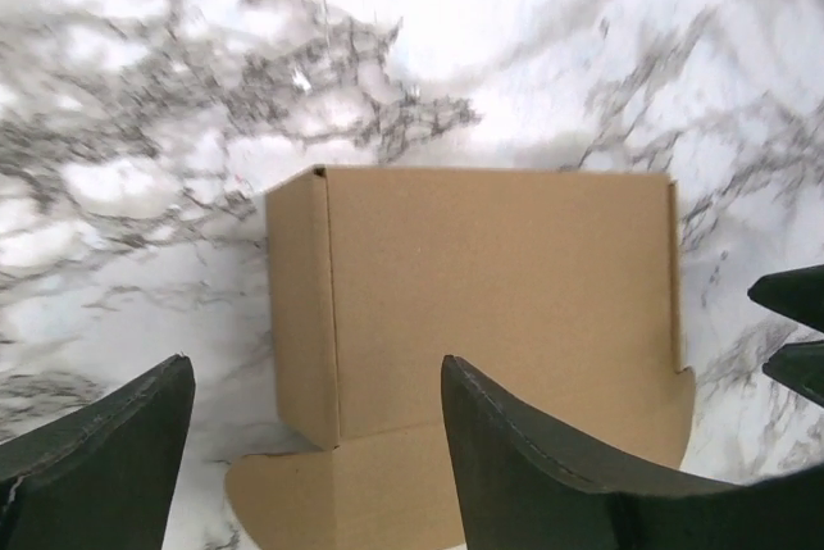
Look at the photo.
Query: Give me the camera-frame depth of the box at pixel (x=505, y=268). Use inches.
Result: 8.2 in
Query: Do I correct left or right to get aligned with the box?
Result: right
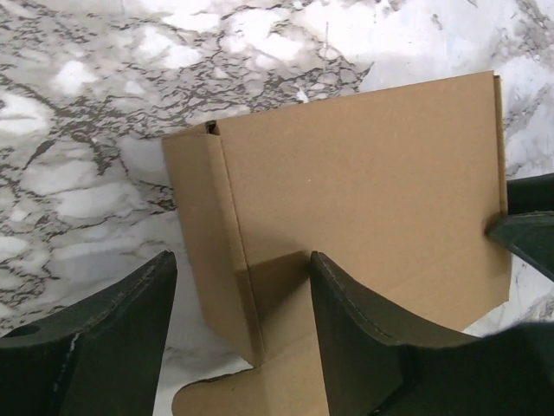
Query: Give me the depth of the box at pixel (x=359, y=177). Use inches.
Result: 6.3 in
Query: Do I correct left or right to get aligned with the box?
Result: right
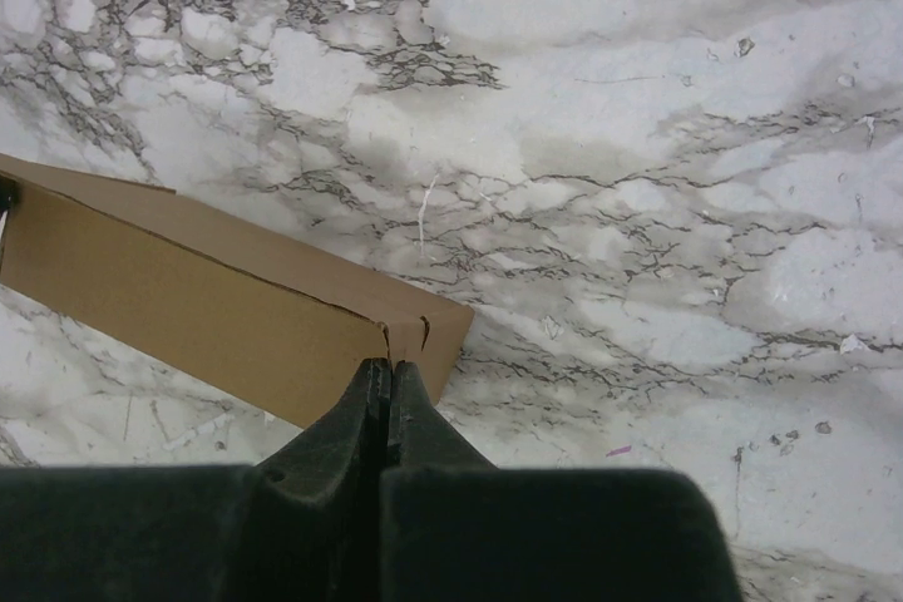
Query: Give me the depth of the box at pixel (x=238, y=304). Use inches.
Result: 7.4 in
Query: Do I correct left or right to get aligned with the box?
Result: left
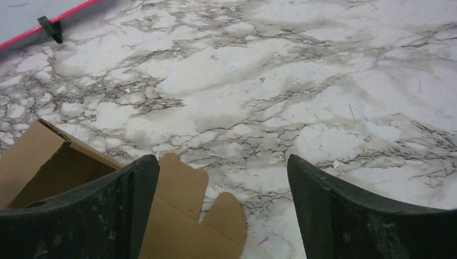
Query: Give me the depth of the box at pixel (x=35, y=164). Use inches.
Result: 6.8 in
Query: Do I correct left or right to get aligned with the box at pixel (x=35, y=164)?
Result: left
